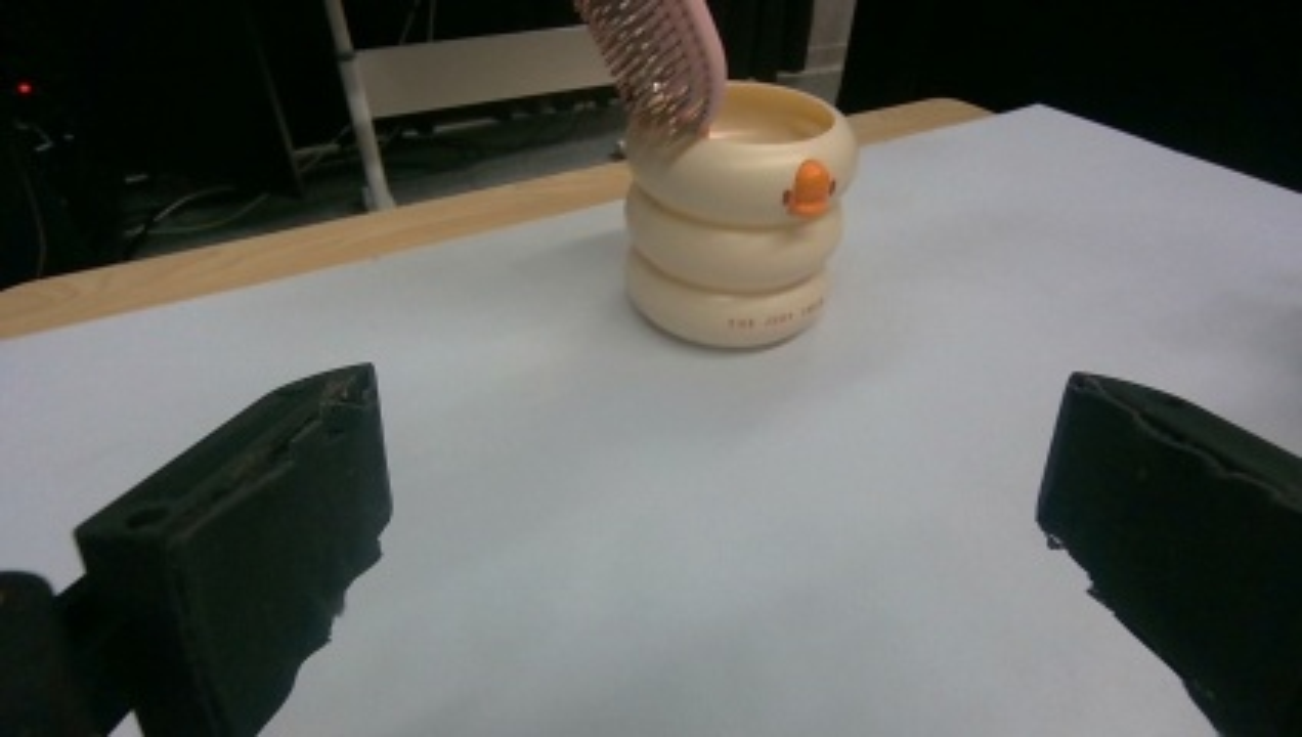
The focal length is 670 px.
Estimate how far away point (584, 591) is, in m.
0.221
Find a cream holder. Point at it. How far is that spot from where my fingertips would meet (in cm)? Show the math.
Where the fingertips would meet: pixel (708, 413), depth ≈ 11.4 cm
Cream holder: pixel (735, 194), depth ≈ 26.4 cm
Ahead = object depth - fingertip depth = 26.4 - 11.4 = 15.0 cm
Right of the fingertips ≈ 2.4 cm
Down from the fingertips ≈ -7.6 cm
Straight-line distance = √(ahead² + right² + down²) = √(15.0² + 2.4² + (-7.6)²) = 17.0 cm
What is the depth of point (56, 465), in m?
0.254
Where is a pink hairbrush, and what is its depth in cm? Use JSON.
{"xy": [652, 35], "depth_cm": 23.1}
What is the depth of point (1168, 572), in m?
0.070
